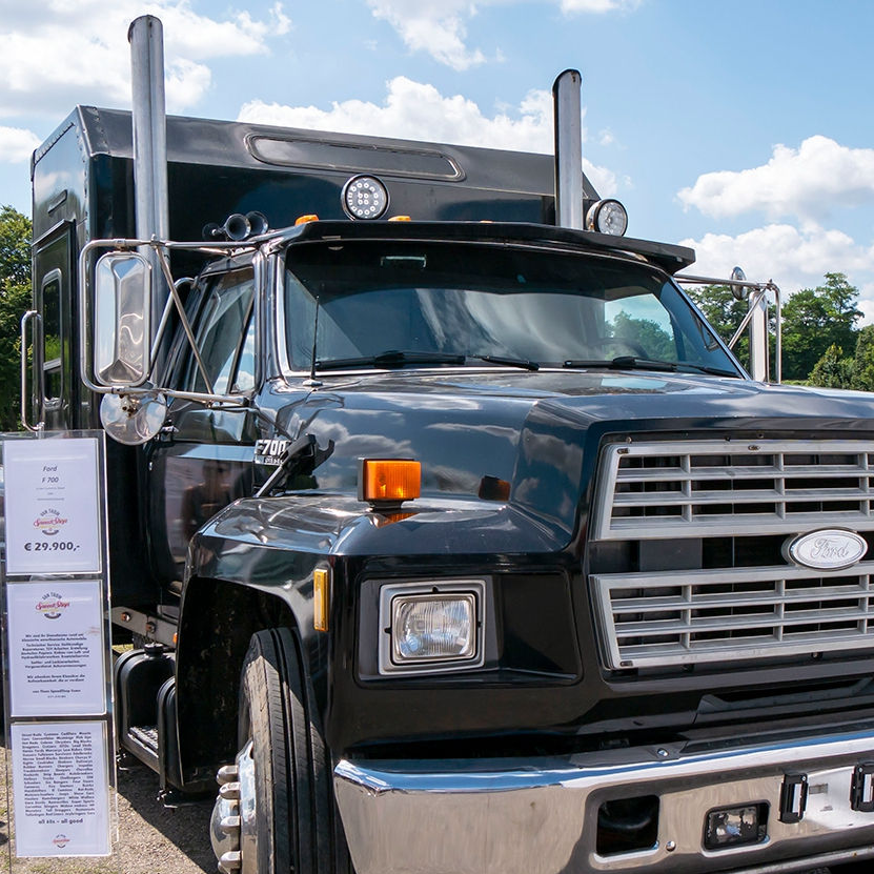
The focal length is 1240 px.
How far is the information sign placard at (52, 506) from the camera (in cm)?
347.7
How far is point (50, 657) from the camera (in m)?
3.482
